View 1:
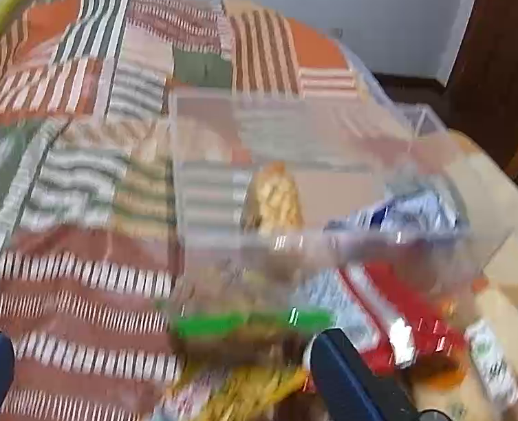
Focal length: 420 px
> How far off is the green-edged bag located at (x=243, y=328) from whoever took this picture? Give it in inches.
7.9 inches
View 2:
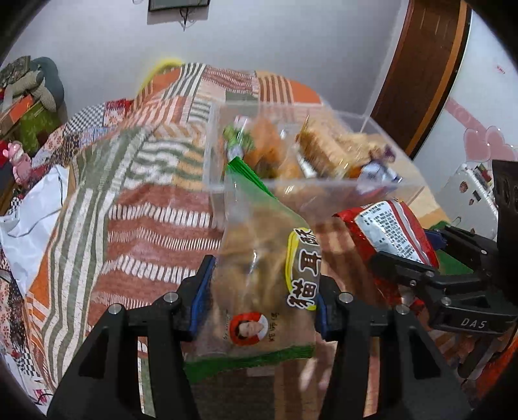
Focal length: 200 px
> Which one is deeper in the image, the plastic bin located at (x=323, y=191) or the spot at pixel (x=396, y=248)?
the plastic bin located at (x=323, y=191)
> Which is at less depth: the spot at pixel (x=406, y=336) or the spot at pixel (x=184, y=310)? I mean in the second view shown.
the spot at pixel (x=406, y=336)
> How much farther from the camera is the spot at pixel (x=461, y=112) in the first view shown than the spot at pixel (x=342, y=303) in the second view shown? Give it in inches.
84.8 inches
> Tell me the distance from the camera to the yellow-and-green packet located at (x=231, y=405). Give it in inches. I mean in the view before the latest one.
7.1 inches
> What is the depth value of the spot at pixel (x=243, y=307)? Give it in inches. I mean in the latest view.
2.8 inches
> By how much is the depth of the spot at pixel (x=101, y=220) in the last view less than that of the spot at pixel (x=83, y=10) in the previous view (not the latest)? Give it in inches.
18.9 inches
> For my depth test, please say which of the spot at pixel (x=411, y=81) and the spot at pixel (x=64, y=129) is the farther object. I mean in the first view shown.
the spot at pixel (x=411, y=81)
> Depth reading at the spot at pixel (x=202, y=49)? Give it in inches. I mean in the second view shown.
40.2 inches
